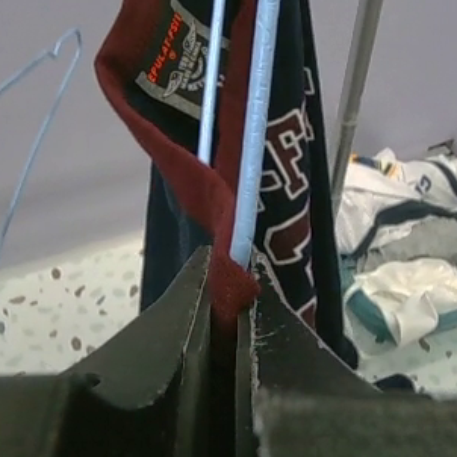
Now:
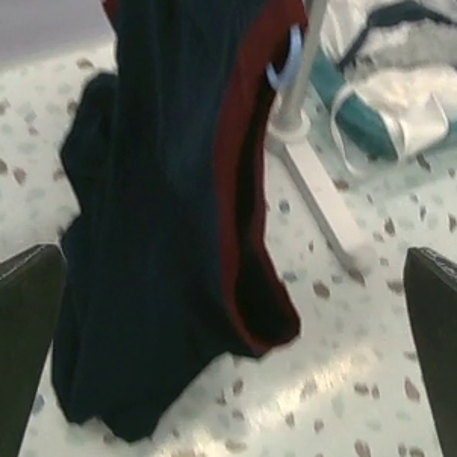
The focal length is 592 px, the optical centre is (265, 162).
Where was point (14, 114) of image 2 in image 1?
[88, 297]
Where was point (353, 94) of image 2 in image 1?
[359, 290]
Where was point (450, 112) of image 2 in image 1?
[440, 307]
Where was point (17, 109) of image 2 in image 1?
[91, 293]
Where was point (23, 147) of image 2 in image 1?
[94, 326]
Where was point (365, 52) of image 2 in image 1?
[374, 245]
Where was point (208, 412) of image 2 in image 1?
out of view
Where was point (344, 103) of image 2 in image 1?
[352, 296]
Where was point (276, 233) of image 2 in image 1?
hidden
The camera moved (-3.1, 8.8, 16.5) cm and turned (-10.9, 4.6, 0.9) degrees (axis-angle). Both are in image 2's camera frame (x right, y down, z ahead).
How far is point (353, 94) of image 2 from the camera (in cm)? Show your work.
In image 1: (359, 290)
Lens distortion: small
Corrected for the turn = (359, 290) rotated by (10.9, -4.6, -0.9) degrees = (310, 174)
Shift in y = 174 - 94 = 80 px
Pixels from centre = 174 - 162 = 12 px
Depth = (focal length × move down - pixels from centre × move ahead) / shift = (592 × 8.8 - 12 × 16.5) / 80 = (5209.6 - 198) / 80 = 5011.6 / 80 = 62.6 cm
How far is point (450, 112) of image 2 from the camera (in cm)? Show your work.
In image 1: (440, 307)
Lens distortion: small
Corrected for the turn = (440, 307) rotated by (10.9, -4.6, -0.9) degrees = (387, 188)
Shift in y = 188 - 112 = 76 px
Pixels from centre = 188 - 162 = 26 px
Depth = (focal length × move down - pixels from centre × move ahead) / shift = (592 × 8.8 - 26 × 16.5) / 76 = (5209.6 - 429) / 76 = 4780.6 / 76 = 62.9 cm
